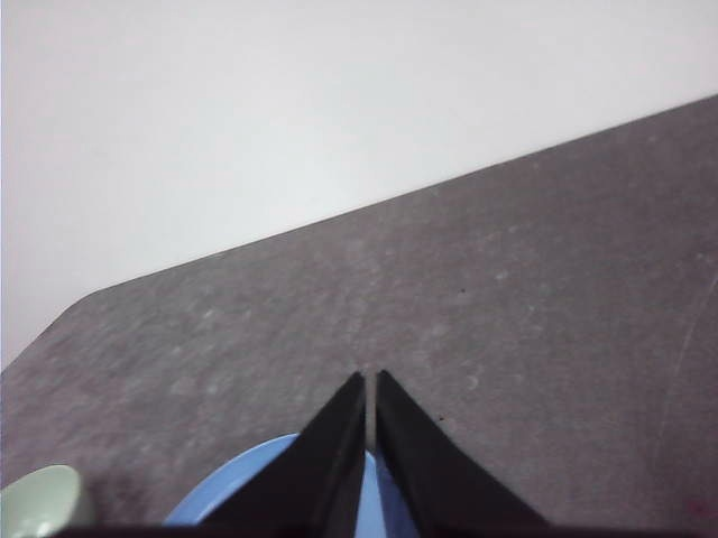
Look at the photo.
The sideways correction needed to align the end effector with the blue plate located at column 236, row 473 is 10.3 cm left.
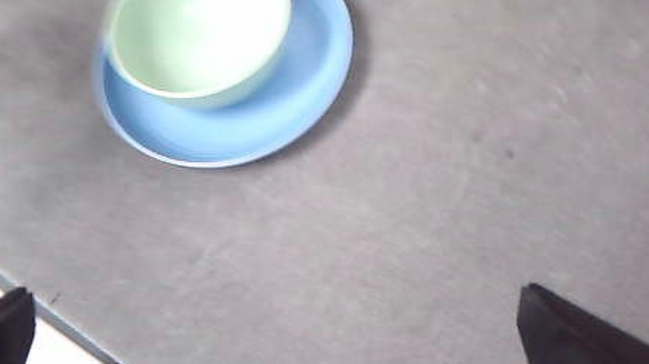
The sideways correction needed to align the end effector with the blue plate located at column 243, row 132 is 2.4 cm left.
